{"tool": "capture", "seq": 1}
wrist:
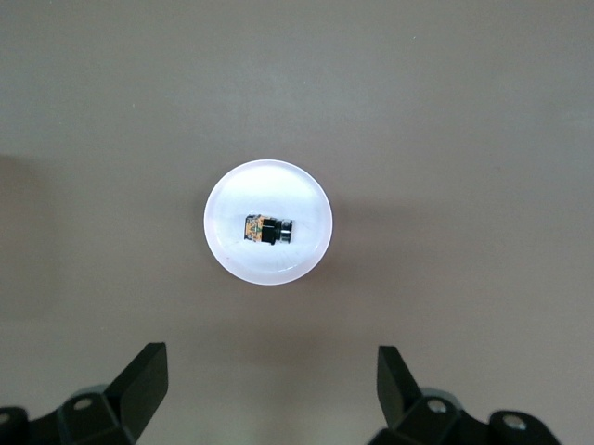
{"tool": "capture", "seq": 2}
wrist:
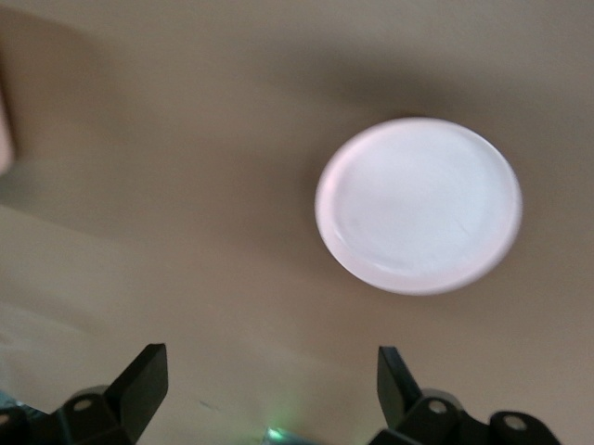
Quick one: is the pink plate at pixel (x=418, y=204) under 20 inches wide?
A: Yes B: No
A: Yes
